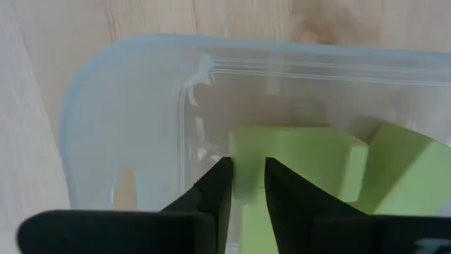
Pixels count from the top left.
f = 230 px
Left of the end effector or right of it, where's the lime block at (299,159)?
right
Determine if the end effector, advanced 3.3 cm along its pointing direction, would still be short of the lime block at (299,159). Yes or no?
no
